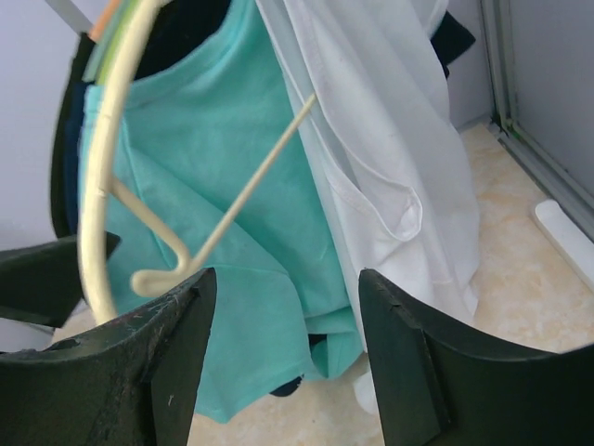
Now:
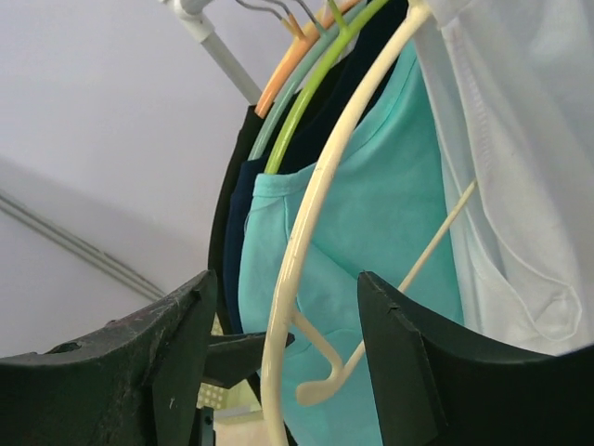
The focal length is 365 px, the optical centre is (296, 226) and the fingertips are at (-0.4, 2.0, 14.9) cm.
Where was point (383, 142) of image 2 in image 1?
[229, 65]
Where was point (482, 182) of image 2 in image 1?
[318, 87]
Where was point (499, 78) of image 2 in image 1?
out of view
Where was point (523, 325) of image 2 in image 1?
[383, 237]
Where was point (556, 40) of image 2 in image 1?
out of view
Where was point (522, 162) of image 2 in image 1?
[351, 68]
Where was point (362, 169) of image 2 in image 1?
[210, 93]
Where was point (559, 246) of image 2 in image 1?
[399, 155]
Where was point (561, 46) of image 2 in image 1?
out of view
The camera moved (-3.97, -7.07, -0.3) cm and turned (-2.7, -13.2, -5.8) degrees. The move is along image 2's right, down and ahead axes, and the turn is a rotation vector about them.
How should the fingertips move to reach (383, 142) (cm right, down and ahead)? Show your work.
Match in image 1: (229, 65)
Lens distortion: small
Corrected for the turn = (229, 65) rotated by (2.7, 13.2, 5.8) degrees = (331, 44)
Disparity in y = 44 - 142 = -98 px
Pixels from centre = 44 - 226 = -182 px
Depth = (focal length * move down - pixels from centre * move ahead) / disparity = (365 * (-7.07) - (-182) * (-0.3)) / (-98) = (-2580.55 - 54.6) / (-98) = -2635.15 / (-98) = 26.9 cm
Right of the camera = (x - centre x) * depth / focal length = (383 - 296) * 26.9 / 365 = 6.4 cm
Down from the camera = (y - centre y) * depth / focal length = (142 - 226) * 26.9 / 365 = -6.2 cm
From the fingertips = (right, down, depth) - fingertips = (6.4, -6.2, 26.9) - (-0.4, 2.0, 14.9) = (6.8, -8.2, 12.0) cm
Between the fingers? no
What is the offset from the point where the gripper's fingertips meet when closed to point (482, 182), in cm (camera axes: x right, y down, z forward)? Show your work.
Match in image 1: (318, 87)
Lens distortion: small
Corrected for the turn = (318, 87) rotated by (2.7, 13.2, 5.8) degrees = (423, 67)
Disparity in y = 67 - 182 = -115 px
Pixels from centre = 67 - 226 = -159 px
Depth = (focal length * move down - pixels from centre * move ahead) / disparity = (365 * (-7.07) - (-159) * (-0.3)) / (-115) = (-2580.55 - 47.7) / (-115) = -2628.25 / (-115) = 22.9 cm
Right of the camera = (x - centre x) * depth / focal length = (482 - 296) * 22.9 / 365 = 11.7 cm
Down from the camera = (y - centre y) * depth / focal length = (182 - 226) * 22.9 / 365 = -2.8 cm
From the fingertips = (right, down, depth) - fingertips = (11.7, -2.8, 22.9) - (-0.4, 2.0, 14.9) = (12.1, -4.8, 8.0) cm
Between the fingers? no
